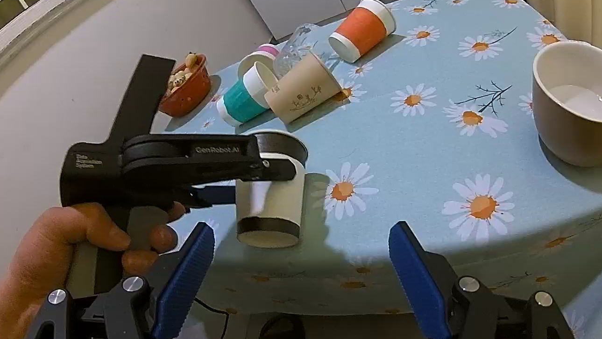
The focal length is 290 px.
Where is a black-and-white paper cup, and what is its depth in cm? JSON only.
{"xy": [267, 207], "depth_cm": 22.2}
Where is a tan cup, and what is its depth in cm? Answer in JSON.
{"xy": [308, 83], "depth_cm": 34.5}
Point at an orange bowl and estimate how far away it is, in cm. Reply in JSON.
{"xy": [194, 89], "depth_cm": 59.7}
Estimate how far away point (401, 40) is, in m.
0.397
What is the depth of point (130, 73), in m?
0.848
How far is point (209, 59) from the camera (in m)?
1.250
